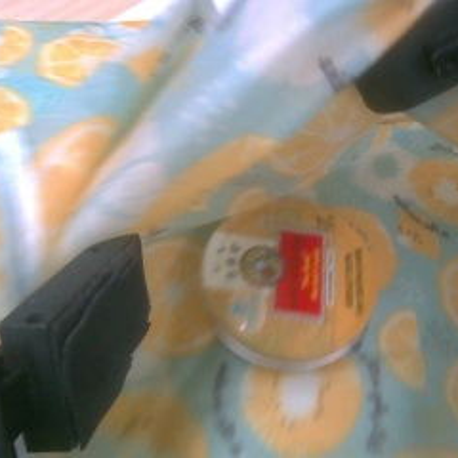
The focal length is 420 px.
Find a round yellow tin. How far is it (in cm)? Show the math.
Location: (296, 287)
Edge pixels: (215, 315), (368, 256)
Span in the image = sqrt((368 - 215)^2 + (315 - 256)^2) = 164 px
Physical span: about 6.8 cm
Distance from the camera = focal length * physical span / span in the image = 420 * 6.8 / 164 = 17.4 cm
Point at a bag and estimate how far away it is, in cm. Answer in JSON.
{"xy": [457, 191], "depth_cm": 22.3}
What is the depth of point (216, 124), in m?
0.100
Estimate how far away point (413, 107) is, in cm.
12.0
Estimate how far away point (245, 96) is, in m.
0.096
